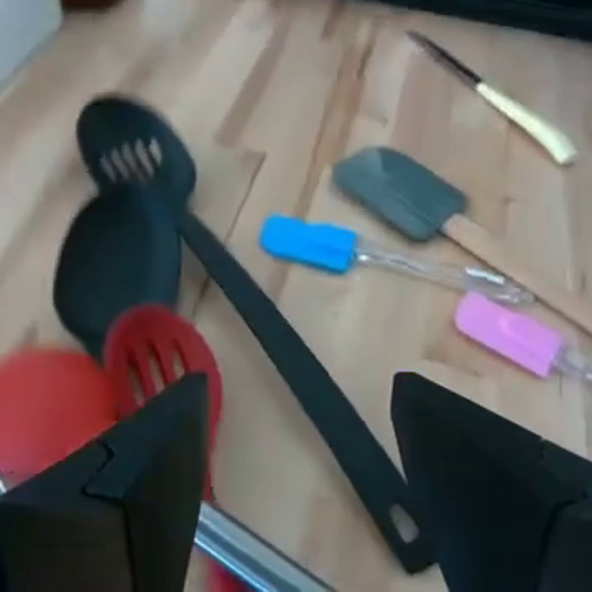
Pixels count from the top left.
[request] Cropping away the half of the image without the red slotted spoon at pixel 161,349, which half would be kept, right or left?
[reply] left
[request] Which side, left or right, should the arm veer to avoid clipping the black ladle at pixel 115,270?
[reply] right
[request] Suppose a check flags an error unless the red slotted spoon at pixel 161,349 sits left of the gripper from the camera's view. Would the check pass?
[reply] yes
